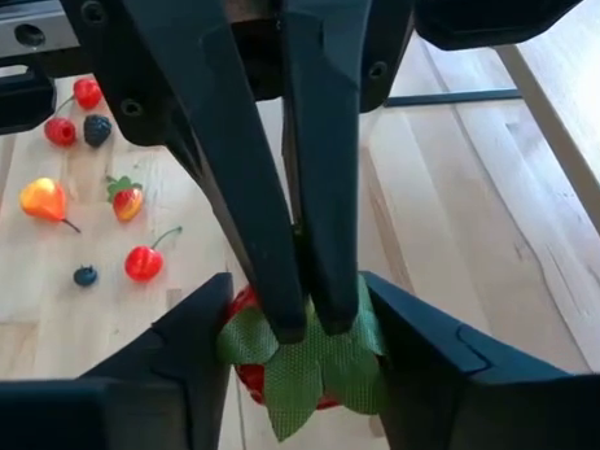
### i need the depth for the small red strawberry @ (302, 372)
A rough figure will do.
Approx. 7 centimeters

### Could you tell me how far apart pixel (398, 206) and pixel (237, 384) really are? A rough figure will do.
Approx. 18 centimeters

### Where along the depth axis is pixel (223, 66), counting from the camera? A rough figure will do.
Approx. 7 centimeters

### Let me check the distance from pixel (480, 118) to the small red strawberry @ (302, 372). A rough figure will do.
Approx. 38 centimeters

